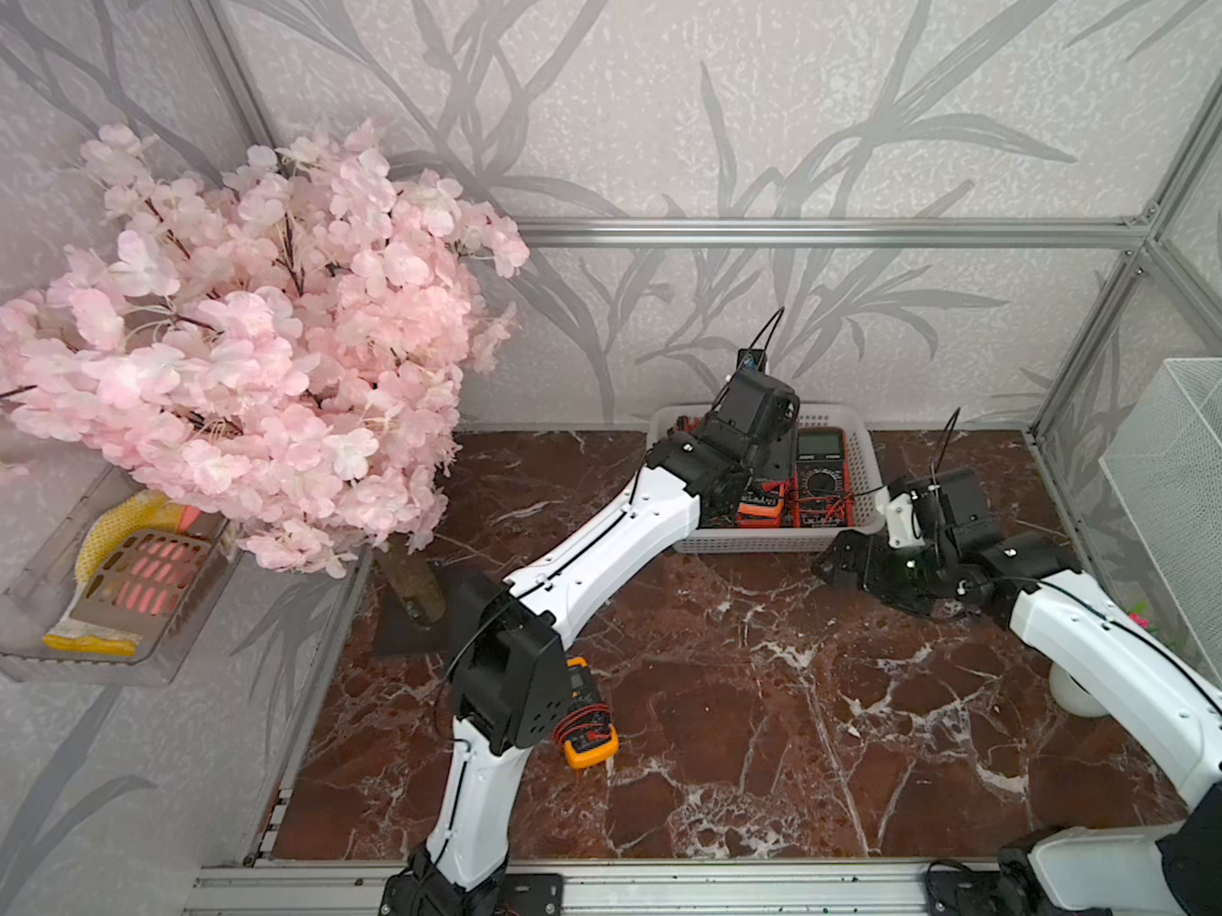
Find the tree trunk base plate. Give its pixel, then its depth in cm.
(419, 580), 90.6 cm
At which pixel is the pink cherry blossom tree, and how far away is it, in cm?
(284, 340), 46.6 cm
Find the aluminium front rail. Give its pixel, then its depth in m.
(752, 906), 0.767 m
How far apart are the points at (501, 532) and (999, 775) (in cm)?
78.8
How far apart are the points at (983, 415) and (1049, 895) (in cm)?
84.8
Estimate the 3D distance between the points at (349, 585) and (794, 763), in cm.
74.2
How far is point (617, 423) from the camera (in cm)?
127.1
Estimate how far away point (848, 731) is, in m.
0.885
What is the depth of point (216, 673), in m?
0.824
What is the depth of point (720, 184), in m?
0.935
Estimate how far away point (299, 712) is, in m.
0.951
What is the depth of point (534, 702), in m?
0.515
